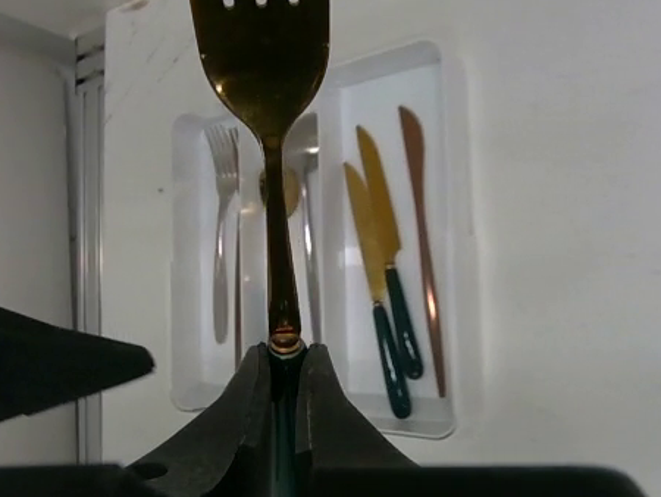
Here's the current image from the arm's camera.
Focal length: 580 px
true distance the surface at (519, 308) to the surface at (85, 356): 27.3 cm
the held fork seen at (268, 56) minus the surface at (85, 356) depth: -10.2 cm
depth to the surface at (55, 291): 73.2 cm
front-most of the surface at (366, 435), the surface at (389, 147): the surface at (366, 435)
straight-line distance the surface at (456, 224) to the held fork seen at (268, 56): 30.4 cm
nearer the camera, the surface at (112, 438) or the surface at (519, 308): the surface at (519, 308)
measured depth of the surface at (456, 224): 40.9 cm
